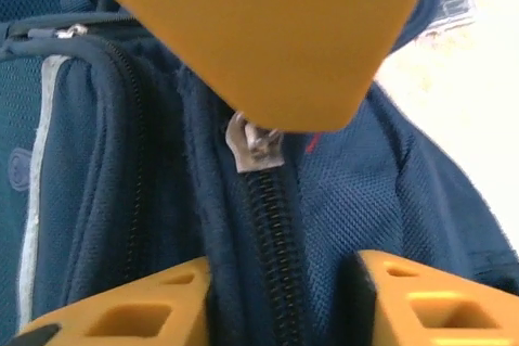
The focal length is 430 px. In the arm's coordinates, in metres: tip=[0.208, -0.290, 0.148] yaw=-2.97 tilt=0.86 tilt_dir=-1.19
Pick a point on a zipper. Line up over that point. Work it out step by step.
Zipper: at (267, 217)
Going straight down, the gripper lands at: (293, 277)
Error right in the image: about -0.001 m
Error up in the image: about 0.010 m
Image right, in the arm's axes = (cos(yaw), sin(yaw)) = (cos(-2.97), sin(-2.97)) = (-0.985, -0.171)
Image up, in the arm's axes = (-sin(yaw), cos(yaw)) = (0.171, -0.985)
Move = error right * image right + error up * image up = -0.001 * (-0.985, -0.171) + 0.010 * (0.171, -0.985) = (0.003, -0.010) m
New position = tip + move = (0.208, -0.290) + (0.003, -0.010) = (0.211, -0.300) m
Length of the move = sqrt(0.003^2 + (-0.010)^2) = 0.010 m
Lined up already (within 0.02 m)? 0.010 < 0.02, so yes
